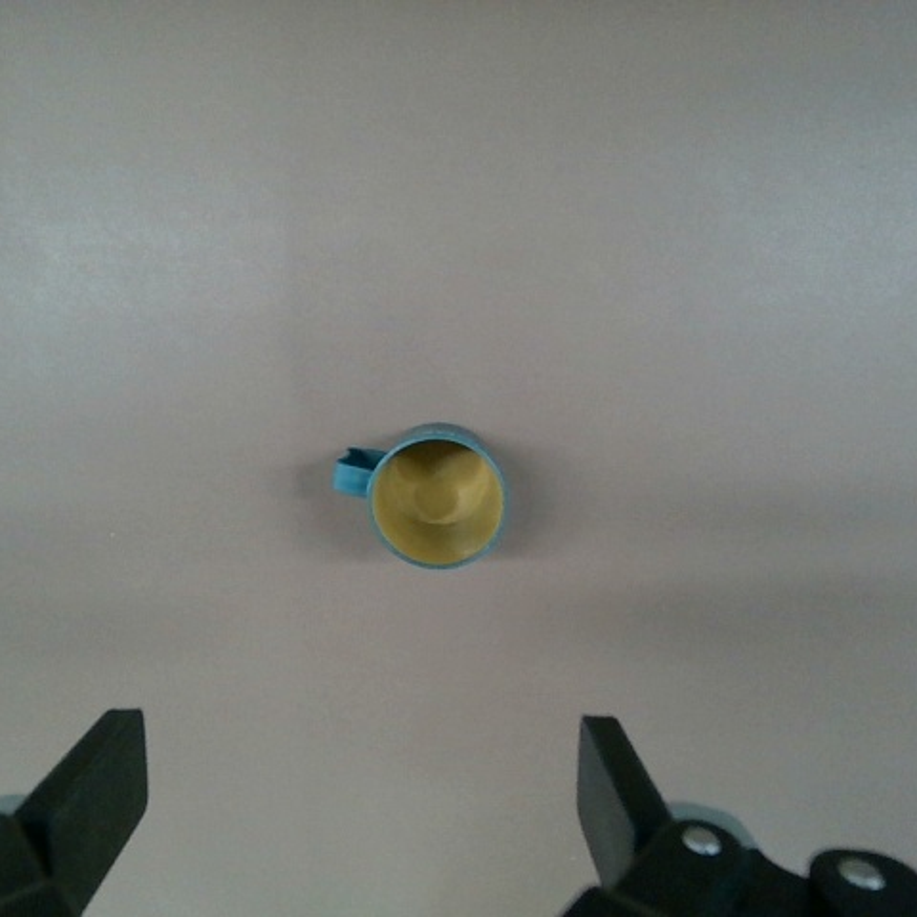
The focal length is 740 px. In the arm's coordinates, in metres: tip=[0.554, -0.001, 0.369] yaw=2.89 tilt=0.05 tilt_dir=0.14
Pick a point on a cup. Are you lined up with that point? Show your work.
Cup: pixel (432, 491)
Going straight down, the gripper lands at: (420, 476)
Gap right in the image ≈ 0.008 m
Gap up in the image ≈ -0.011 m
Image right, in the arm's axes = (cos(yaw), sin(yaw)) = (cos(2.89), sin(2.89)) = (-0.969, 0.249)
Image up, in the arm's axes = (-sin(yaw), cos(yaw)) = (-0.249, -0.969)
Move = gap right × image right + gap up × image up = 0.008 × (-0.969, 0.249) + (-0.011) × (-0.249, -0.969) = (-0.005, 0.013) m
Target = tip + move = (0.554, -0.001) + (-0.005, 0.013) = (0.549, 0.012) m
Length of the move = √((-0.005)² + 0.013²) = 0.014 m
Lined up (within 0.02 m)? 0.014 < 0.02, so yes
